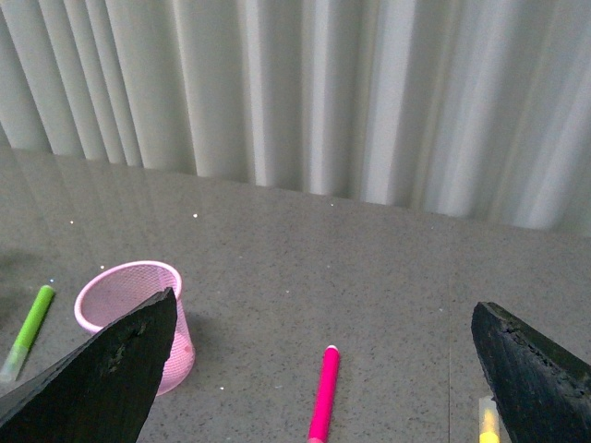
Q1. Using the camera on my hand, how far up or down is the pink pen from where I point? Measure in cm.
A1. Down by 23.6 centimeters

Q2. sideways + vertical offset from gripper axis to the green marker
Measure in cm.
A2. Left by 30.7 centimeters; down by 23.4 centimeters

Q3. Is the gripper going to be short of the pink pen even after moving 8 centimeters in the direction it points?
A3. Yep

